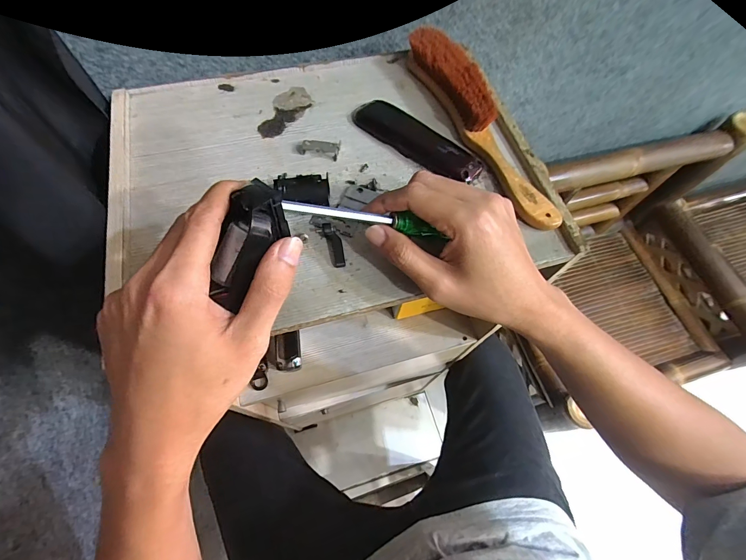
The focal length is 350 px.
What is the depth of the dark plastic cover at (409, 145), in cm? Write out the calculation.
Edge pixels: (359, 106), (476, 179)
Real span parallel to the image plane ≈ 13.8 cm
Span in the image = √((476 − 359)² + (179 − 106)²) = 138 px
Distance = focal length × real span / span in the image = 350 × 13.8 / 138 = 35.0 cm
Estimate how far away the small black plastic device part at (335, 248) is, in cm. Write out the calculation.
Edge pixels: (327, 222), (342, 267)
Real span parallel to the image plane ≈ 4.1 cm
Span in the image = √((342 − 327)² + (267 − 222)²) = 47 px
Distance = focal length × real span / span in the image = 350 × 4.1 / 47 = 30.5 cm
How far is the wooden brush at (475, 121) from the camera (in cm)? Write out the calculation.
Edge pixels: (415, 29), (561, 225)
Real span parallel to the image plane ≈ 24.3 cm
Span in the image = √((561 − 415)² + (225 − 29)²) = 244 px
Distance = focal length × real span / span in the image = 350 × 24.3 / 244 = 34.9 cm
